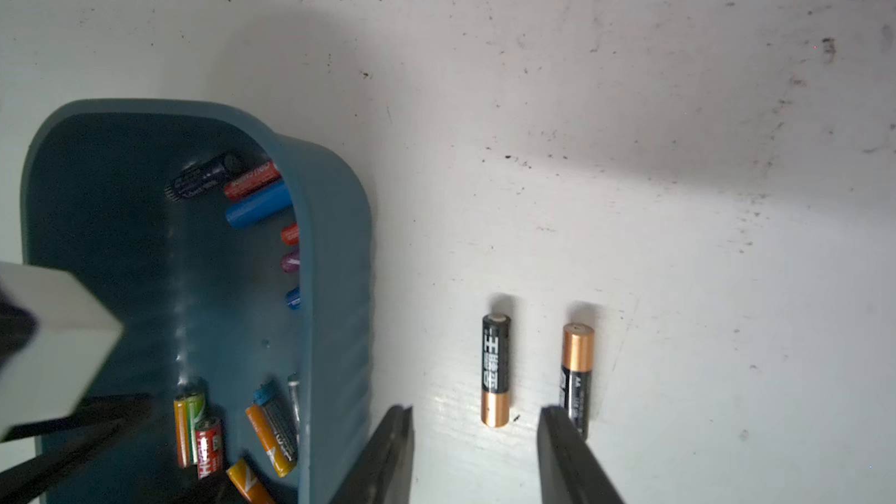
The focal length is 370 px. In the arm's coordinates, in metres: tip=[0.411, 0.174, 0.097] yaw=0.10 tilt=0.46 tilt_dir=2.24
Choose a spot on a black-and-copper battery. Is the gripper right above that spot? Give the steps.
Black-and-copper battery: at (496, 321)
Spot straight below the gripper: (516, 313)
Offset right in the image ≈ -0.008 m
Offset up in the image ≈ -0.001 m
Image right, in the arm's axes = (cos(yaw), sin(yaw)) = (cos(0.10), sin(0.10)) = (0.995, 0.100)
Image up, in the arm's axes = (-sin(yaw), cos(yaw)) = (-0.100, 0.995)
Move = offset right × image right + offset up × image up = -0.008 × (0.995, 0.100) + (-0.001) × (-0.100, 0.995) = (-0.008, -0.002) m
Target = tip + move = (0.411, 0.174) + (-0.008, -0.002) = (0.403, 0.172) m
Length of the move = √((-0.008)² + (-0.002)²) = 0.008 m
Lined up (within 0.02 m)? 0.008 < 0.02, so yes
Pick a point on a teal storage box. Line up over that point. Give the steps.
Teal storage box: at (190, 280)
Spot straight below the gripper: (516, 313)
Offset right in the image ≈ -0.203 m
Offset up in the image ≈ 0.001 m
Image right, in the arm's axes = (cos(yaw), sin(yaw)) = (cos(0.10), sin(0.10)) = (0.995, 0.100)
Image up, in the arm's axes = (-sin(yaw), cos(yaw)) = (-0.100, 0.995)
Move = offset right × image right + offset up × image up = -0.203 × (0.995, 0.100) + 0.001 × (-0.100, 0.995) = (-0.202, -0.019) m
Target = tip + move = (0.411, 0.174) + (-0.202, -0.019) = (0.209, 0.155) m
Length of the move = √((-0.202)² + (-0.019)²) = 0.203 m
Already lined up (within 0.02 m)? 0.203 ≥ 0.02, so no
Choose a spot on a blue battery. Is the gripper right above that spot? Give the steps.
Blue battery: at (268, 201)
Spot straight below the gripper: (516, 313)
Offset right in the image ≈ -0.131 m
Offset up in the image ≈ 0.048 m
Image right, in the arm's axes = (cos(yaw), sin(yaw)) = (cos(0.10), sin(0.10)) = (0.995, 0.100)
Image up, in the arm's axes = (-sin(yaw), cos(yaw)) = (-0.100, 0.995)
Move = offset right × image right + offset up × image up = -0.131 × (0.995, 0.100) + 0.048 × (-0.100, 0.995) = (-0.135, 0.035) m
Target = tip + move = (0.411, 0.174) + (-0.135, 0.035) = (0.276, 0.209) m
Length of the move = √((-0.135)² + 0.035²) = 0.139 m
Lined up (within 0.02 m)? 0.139 ≥ 0.02, so no
